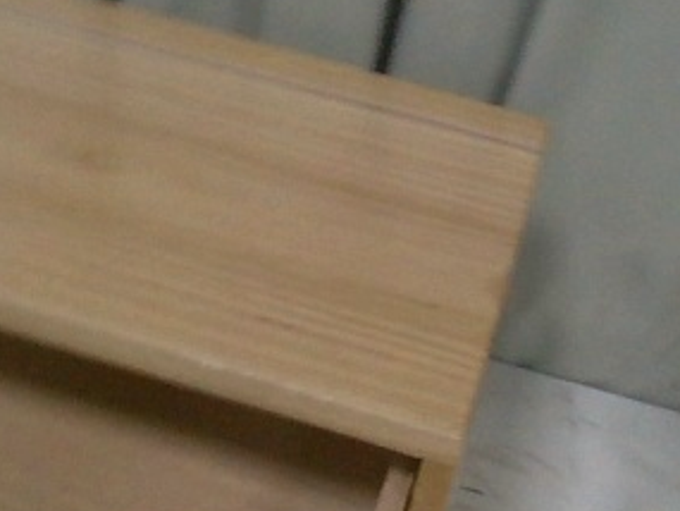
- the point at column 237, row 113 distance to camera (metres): 0.428
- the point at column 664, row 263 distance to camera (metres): 0.569
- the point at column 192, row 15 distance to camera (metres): 0.560
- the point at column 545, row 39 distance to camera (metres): 0.511
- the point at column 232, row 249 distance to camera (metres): 0.334
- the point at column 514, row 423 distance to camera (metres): 0.597
